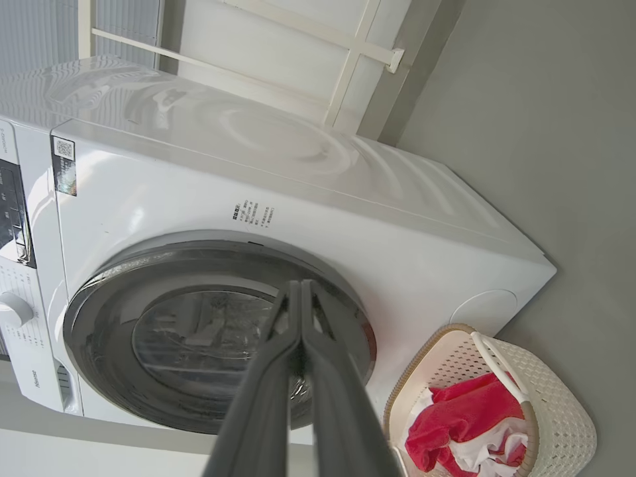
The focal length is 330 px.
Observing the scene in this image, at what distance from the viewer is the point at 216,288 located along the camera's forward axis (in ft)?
1.432

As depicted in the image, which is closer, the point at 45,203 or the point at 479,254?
the point at 45,203

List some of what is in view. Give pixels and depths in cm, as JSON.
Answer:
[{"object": "white front-loading washing machine", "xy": [330, 219], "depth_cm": 43.4}]

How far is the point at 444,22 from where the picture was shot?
3.550 feet

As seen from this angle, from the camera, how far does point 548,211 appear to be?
60.0 cm

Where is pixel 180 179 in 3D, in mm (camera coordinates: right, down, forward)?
(-167, -71, 383)

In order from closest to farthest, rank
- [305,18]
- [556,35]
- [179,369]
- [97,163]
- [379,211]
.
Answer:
1. [97,163]
2. [379,211]
3. [179,369]
4. [556,35]
5. [305,18]

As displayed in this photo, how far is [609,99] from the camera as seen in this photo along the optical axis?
55.2 centimetres

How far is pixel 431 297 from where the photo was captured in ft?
1.713

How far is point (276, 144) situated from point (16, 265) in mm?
439

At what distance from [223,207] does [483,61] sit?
0.844 metres

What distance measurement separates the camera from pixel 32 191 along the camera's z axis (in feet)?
1.208

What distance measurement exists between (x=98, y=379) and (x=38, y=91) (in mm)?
442

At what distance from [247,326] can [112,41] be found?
123.4cm

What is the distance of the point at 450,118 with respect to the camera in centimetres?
96.8

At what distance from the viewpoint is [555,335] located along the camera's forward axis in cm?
52.0

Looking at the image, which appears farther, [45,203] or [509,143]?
[509,143]

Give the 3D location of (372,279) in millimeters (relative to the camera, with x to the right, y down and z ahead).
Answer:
(79, 63, 492)
